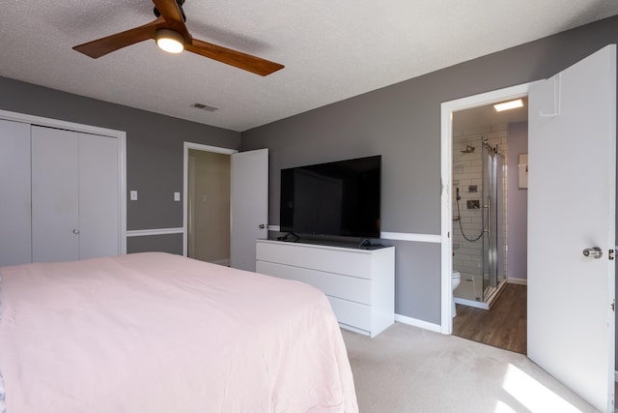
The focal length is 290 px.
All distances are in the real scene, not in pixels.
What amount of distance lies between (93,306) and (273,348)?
2.38 ft

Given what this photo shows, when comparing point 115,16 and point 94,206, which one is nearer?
point 115,16

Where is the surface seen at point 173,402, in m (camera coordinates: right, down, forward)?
(-0.34, 0.49, 0.73)

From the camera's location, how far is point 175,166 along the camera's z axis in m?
3.82

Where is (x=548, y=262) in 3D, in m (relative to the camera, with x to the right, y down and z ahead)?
(1.62, 0.38, 1.95)

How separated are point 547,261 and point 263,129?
356cm

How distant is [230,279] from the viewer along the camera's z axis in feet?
5.03

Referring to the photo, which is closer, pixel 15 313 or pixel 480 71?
pixel 15 313

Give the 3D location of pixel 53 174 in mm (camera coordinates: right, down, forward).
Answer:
(-2634, -329, 2980)

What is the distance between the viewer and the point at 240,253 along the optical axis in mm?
4254

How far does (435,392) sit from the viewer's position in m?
1.74

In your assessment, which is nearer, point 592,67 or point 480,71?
point 592,67

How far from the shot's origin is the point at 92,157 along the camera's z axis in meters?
3.21

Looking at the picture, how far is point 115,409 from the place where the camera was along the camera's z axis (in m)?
0.64

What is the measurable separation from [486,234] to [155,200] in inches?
168

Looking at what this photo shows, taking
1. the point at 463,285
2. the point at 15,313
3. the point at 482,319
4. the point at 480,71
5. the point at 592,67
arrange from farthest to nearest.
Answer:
the point at 463,285, the point at 482,319, the point at 480,71, the point at 592,67, the point at 15,313

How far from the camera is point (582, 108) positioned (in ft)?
5.61

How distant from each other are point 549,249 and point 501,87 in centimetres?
127

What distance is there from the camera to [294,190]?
355cm

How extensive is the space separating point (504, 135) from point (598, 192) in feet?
9.92

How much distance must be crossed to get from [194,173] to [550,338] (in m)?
5.16

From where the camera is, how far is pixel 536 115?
2059 millimetres

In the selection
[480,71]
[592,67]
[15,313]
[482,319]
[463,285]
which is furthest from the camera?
[463,285]
